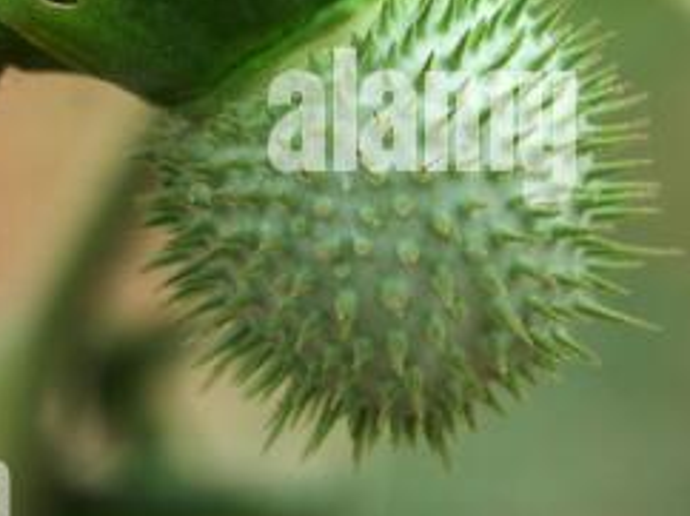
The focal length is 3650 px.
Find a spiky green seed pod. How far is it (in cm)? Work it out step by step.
Position in the image: (397, 238)
Opposite edges: (209, 357), (620, 89)
Apparent size = √((620 - 209)² + (357 - 89)²) = 491 px
Physical size ≈ 3.8 cm
Distance = focal length × physical size / apparent size = 3650 × 3.8 / 491 = 28.2 cm
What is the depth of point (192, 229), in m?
0.284
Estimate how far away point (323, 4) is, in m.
0.289
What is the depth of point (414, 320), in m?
0.280
